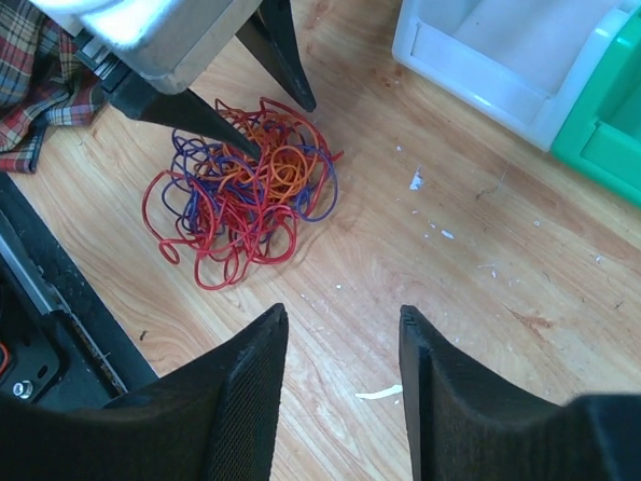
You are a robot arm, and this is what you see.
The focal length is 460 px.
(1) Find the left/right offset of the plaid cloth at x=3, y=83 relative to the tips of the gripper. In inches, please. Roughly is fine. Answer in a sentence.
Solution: The horizontal offset in the image from the tool tip to the plaid cloth at x=3, y=83 is 12 inches to the left.
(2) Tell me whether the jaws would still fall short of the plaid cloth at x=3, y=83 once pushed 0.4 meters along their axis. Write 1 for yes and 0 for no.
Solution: 0
